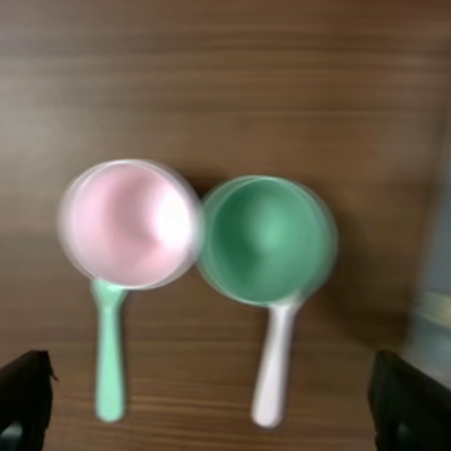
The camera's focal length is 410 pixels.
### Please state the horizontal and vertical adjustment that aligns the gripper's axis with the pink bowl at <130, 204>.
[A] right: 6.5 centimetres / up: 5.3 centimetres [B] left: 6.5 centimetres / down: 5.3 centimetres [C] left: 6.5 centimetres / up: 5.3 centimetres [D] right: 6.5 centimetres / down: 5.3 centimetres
B

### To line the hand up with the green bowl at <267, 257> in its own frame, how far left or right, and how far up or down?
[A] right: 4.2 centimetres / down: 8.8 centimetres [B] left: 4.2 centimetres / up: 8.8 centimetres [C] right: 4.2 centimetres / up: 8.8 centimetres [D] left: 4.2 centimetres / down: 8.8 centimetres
A

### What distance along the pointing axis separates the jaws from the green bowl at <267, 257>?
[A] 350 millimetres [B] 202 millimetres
B

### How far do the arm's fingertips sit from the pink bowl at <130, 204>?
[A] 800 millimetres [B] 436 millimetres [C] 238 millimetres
C

